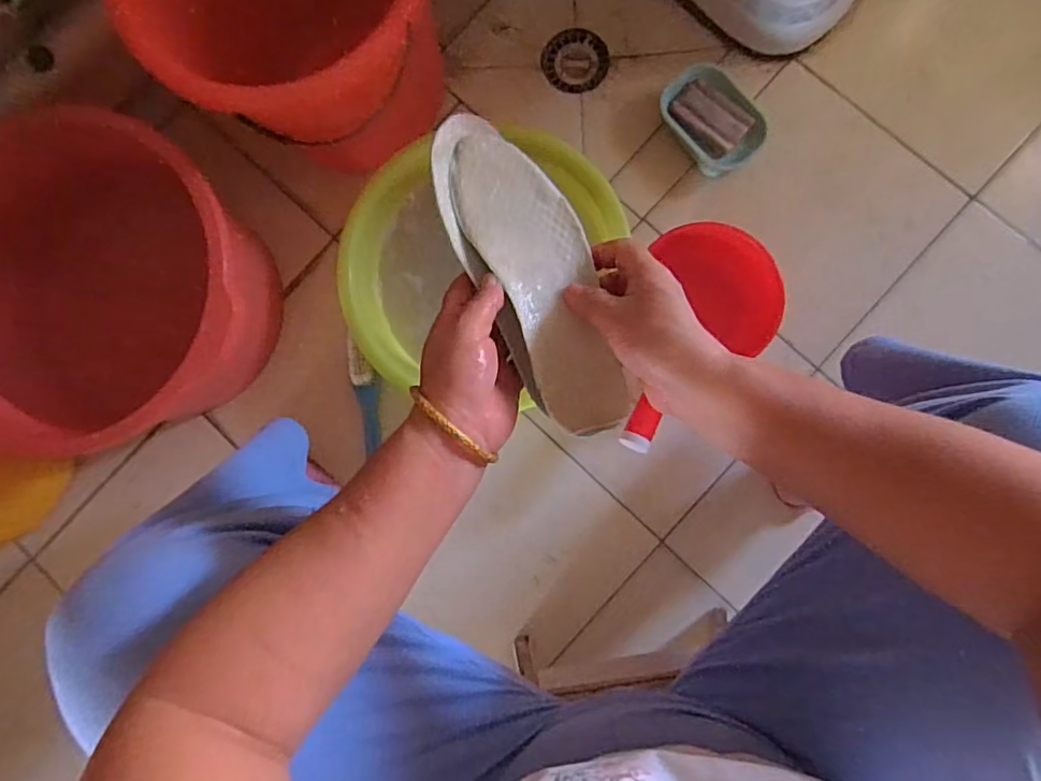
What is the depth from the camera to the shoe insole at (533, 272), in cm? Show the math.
Opposite edges: (456, 114), (614, 428)
Physical size across the line of sight ≈ 23.4 cm
Size in pixels = √((614 - 456)² + (428 - 114)²) = 352 px
Focal length ≈ 600 px
Distance from the camera = focal length · physical size / size in pixels = 600 · 23.4 / 352 = 39.9 cm
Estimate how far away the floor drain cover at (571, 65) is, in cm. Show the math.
Opposite edges: (539, 60), (610, 60)
Physical size across the line of sight ≈ 9.7 cm
Size in pixels = 610 - 539 = 71 px
Distance from the camera = focal length · physical size / size in pixels = 600 · 9.7 / 71 = 82.0 cm
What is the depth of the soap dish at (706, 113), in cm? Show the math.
Opposite edges: (680, 74), (745, 163)
Physical size across the line of sight ≈ 14.0 cm
Size in pixels = √((745 - 680)² + (163 - 74)²) = 110 px
Distance from the camera = focal length · physical size / size in pixels = 600 · 14.0 / 110 = 76.4 cm
